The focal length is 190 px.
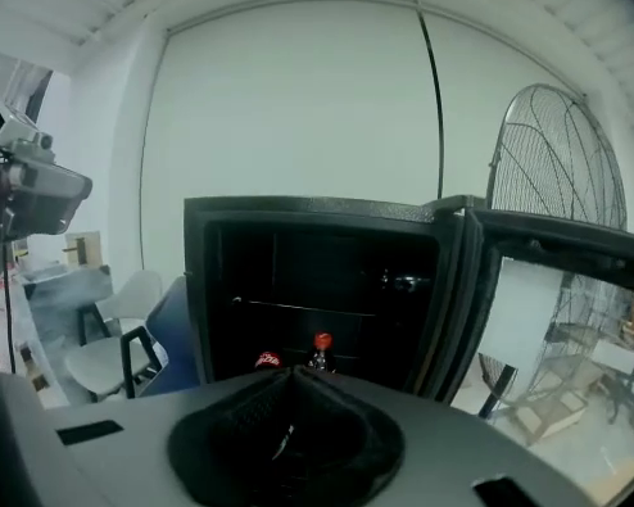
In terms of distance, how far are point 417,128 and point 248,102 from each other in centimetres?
84.5

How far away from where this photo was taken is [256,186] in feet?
2.950

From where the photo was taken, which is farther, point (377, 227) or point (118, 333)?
point (118, 333)

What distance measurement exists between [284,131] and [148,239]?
1.048 meters

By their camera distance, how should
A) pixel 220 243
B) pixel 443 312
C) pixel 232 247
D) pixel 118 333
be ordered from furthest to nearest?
1. pixel 118 333
2. pixel 232 247
3. pixel 220 243
4. pixel 443 312

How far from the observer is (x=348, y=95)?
0.814 m

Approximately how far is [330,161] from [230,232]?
71.7 centimetres

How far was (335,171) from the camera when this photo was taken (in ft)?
2.862

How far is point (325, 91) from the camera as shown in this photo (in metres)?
0.816

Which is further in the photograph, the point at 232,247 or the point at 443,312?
the point at 232,247

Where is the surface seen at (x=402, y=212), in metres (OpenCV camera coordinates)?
(0.099, -0.048, 0.218)

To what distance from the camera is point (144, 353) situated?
0.587 m

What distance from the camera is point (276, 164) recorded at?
0.880 m

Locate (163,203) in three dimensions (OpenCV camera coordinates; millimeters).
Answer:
(-898, -319, 938)

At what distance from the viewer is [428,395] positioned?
186mm

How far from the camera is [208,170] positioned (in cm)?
89.8

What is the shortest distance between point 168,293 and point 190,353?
10.12 inches

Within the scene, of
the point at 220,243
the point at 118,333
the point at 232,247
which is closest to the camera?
the point at 220,243

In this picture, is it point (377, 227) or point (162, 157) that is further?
point (162, 157)

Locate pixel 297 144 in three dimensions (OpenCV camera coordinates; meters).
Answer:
(-0.085, -0.518, 0.861)

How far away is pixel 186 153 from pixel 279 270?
36.61 inches

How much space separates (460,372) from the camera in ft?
0.563

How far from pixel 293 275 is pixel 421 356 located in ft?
1.307
